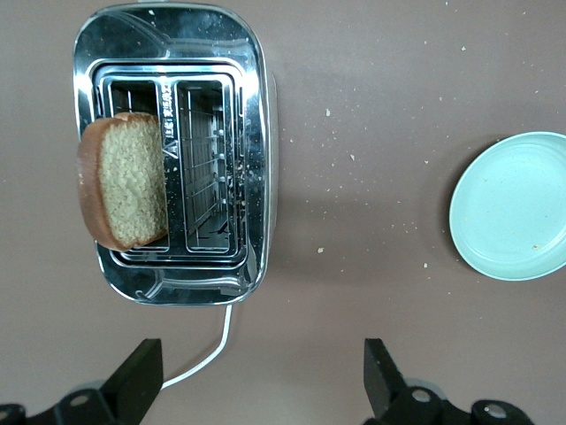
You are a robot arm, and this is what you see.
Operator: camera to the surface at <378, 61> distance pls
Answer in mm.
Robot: 421 millimeters
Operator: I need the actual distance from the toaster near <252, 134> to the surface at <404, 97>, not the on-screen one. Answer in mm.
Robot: 255 millimeters
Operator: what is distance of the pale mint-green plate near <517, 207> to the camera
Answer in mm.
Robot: 460 millimeters
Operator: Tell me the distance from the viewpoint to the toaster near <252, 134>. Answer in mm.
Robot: 267 millimeters
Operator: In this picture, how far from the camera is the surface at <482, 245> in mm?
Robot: 470 millimeters
